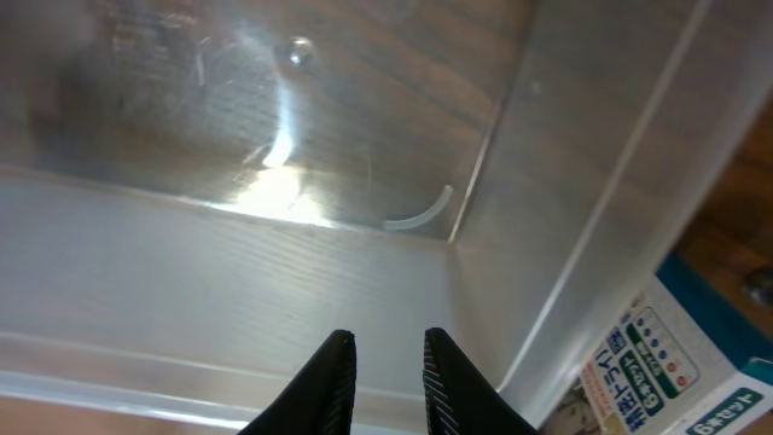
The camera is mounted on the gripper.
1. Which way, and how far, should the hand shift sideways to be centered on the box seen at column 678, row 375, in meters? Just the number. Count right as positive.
+0.114
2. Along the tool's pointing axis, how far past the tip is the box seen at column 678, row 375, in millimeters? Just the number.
40
